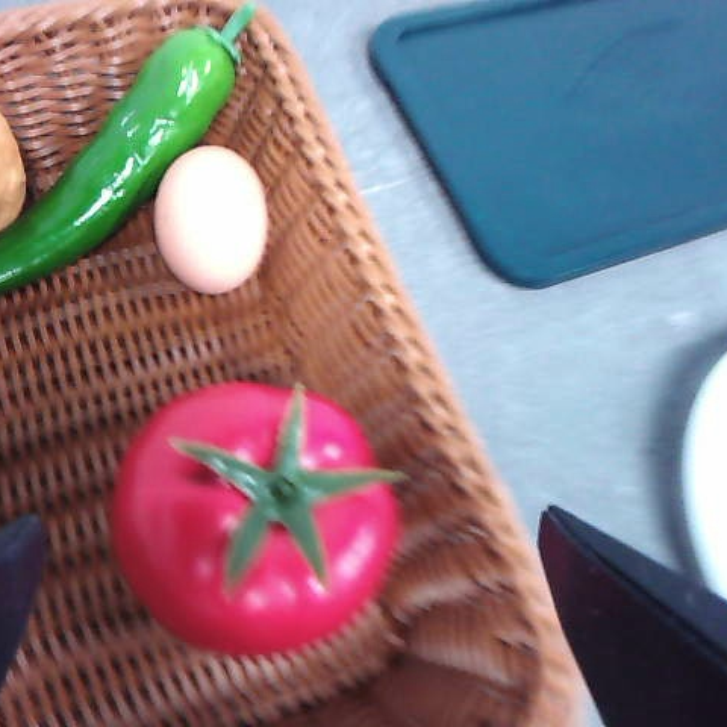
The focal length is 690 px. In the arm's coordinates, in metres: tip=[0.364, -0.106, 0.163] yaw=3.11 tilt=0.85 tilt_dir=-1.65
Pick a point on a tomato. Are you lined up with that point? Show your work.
Tomato: pixel (250, 559)
Where the gripper would land if it went straight down: (287, 590)
Gap right in the image ≈ -0.009 m
Gap up in the image ≈ 0.007 m
Image right, in the arm's axes = (cos(yaw), sin(yaw)) = (cos(3.11), sin(3.11)) = (-1.000, 0.032)
Image up, in the arm's axes = (-sin(yaw), cos(yaw)) = (-0.032, -1.000)
Move = gap right · image right + gap up · image up = -0.009 · (-1.000, 0.032) + 0.007 · (-0.032, -1.000) = (0.009, -0.007) m
Goal = tip + move = (0.364, -0.106) + (0.009, -0.007) = (0.373, -0.113) m
Distance to move = √(0.009² + (-0.007)²) = 0.011 m
Lined up (within 0.02 m)? 0.011 < 0.02, so yes
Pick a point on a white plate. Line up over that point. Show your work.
White plate: pixel (726, 439)
Where the gripper would land if it went straight down: (287, 590)
Gap right in the image ≈ 0.182 m
Gap up in the image ≈ 0.073 m
Image right, in the arm's axes = (cos(yaw), sin(yaw)) = (cos(3.11), sin(3.11)) = (-1.000, 0.032)
Image up, in the arm's axes = (-sin(yaw), cos(yaw)) = (-0.032, -1.000)
Move = gap right · image right + gap up · image up = 0.182 · (-1.000, 0.032) + 0.073 · (-0.032, -1.000) = (-0.184, -0.067) m
Goal = tip + move = (0.364, -0.106) + (-0.184, -0.067) = (0.180, -0.173) m
Distance to move = √((-0.184)² + (-0.067)²) = 0.196 m
Already lined up (within 0.02 m)? 0.196 ≥ 0.02, so no
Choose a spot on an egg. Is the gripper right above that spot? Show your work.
Egg: pixel (211, 200)
Where the gripper would land if it went straight down: (287, 590)
Gap right in the image ≈ -0.027 m
Gap up in the image ≈ 0.140 m
Image right, in the arm's axes = (cos(yaw), sin(yaw)) = (cos(3.11), sin(3.11)) = (-1.000, 0.032)
Image up, in the arm's axes = (-sin(yaw), cos(yaw)) = (-0.032, -1.000)
Move = gap right · image right + gap up · image up = -0.027 · (-1.000, 0.032) + 0.140 · (-0.032, -1.000) = (0.023, -0.141) m
Goal = tip + move = (0.364, -0.106) + (0.023, -0.141) = (0.387, -0.247) m
Distance to move = √(0.023² + (-0.141)²) = 0.143 m
Lined up (within 0.02 m)? 0.143 ≥ 0.02, so no
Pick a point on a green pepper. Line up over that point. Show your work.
Green pepper: pixel (184, 84)
Where the gripper would land if it went straight down: (287, 590)
Gap right in the image ≈ -0.039 m
Gap up in the image ≈ 0.185 m
Image right, in the arm's axes = (cos(yaw), sin(yaw)) = (cos(3.11), sin(3.11)) = (-1.000, 0.032)
Image up, in the arm's axes = (-sin(yaw), cos(yaw)) = (-0.032, -1.000)
Move = gap right · image right + gap up · image up = -0.039 · (-1.000, 0.032) + 0.185 · (-0.032, -1.000) = (0.033, -0.186) m
Goal = tip + move = (0.364, -0.106) + (0.033, -0.186) = (0.397, -0.292) m
Distance to move = √(0.033² + (-0.186)²) = 0.189 m
Already lined up (within 0.02 m)? 0.189 ≥ 0.02, so no
